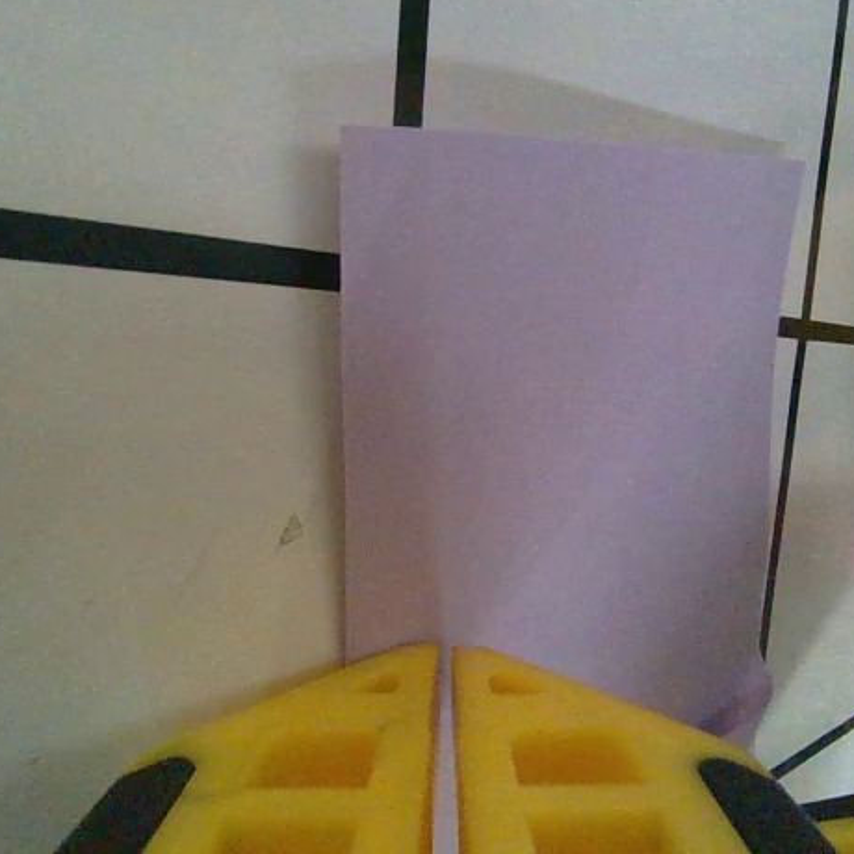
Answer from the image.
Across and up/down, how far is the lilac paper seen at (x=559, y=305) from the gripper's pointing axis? right 1.6 centimetres / up 4.1 centimetres
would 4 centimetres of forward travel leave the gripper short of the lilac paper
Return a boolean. false
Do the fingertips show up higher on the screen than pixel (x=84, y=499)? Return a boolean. false
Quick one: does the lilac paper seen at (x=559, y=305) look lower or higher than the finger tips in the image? higher
